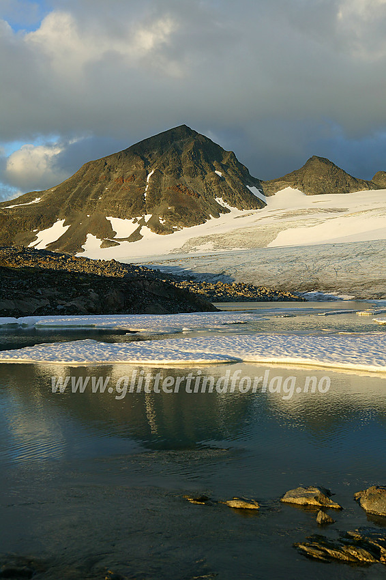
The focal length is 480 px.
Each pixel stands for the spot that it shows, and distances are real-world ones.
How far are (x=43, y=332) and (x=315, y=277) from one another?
37.6 m

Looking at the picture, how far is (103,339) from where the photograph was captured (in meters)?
19.1

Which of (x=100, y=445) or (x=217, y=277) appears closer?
(x=100, y=445)

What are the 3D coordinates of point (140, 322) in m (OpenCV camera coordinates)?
(-2.78, 1.71, 25.30)

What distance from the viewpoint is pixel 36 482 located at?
5441mm

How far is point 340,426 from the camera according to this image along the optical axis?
24.7 ft

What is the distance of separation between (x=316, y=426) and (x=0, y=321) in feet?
70.4

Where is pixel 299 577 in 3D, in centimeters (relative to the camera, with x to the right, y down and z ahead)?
(81, 219, 366)

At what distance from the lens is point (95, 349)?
15.4m

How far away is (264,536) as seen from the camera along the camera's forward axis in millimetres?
4219

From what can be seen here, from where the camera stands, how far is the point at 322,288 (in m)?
50.3

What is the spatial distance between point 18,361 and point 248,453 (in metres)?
9.42

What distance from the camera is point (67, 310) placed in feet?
100.0

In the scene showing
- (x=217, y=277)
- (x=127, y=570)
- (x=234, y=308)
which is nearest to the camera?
(x=127, y=570)

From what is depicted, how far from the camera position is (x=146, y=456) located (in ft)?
20.7

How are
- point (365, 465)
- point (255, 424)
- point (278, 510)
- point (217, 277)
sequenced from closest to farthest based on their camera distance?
point (278, 510)
point (365, 465)
point (255, 424)
point (217, 277)

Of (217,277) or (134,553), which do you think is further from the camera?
(217,277)

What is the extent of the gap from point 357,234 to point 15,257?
5438 cm

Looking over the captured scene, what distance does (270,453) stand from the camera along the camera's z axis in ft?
20.9

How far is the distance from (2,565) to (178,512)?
5.28 ft

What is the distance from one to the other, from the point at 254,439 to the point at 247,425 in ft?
2.37

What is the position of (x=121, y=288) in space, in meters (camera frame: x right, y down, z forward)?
(-4.94, -0.07, 33.31)

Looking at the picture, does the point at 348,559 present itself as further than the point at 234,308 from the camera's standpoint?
No
